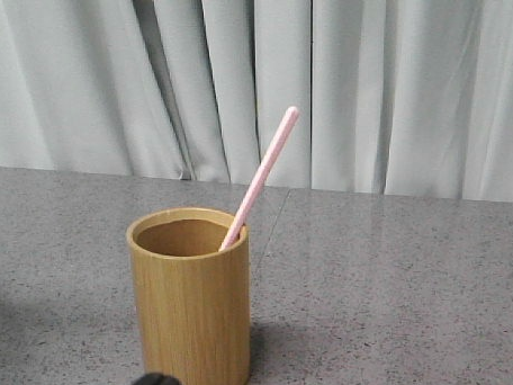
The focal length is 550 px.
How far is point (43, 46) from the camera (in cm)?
74.0
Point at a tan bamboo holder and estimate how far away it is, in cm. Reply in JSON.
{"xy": [191, 287], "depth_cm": 36.7}
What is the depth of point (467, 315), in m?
0.546
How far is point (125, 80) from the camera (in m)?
0.773
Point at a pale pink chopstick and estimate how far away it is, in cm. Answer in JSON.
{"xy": [291, 113], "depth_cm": 37.7}
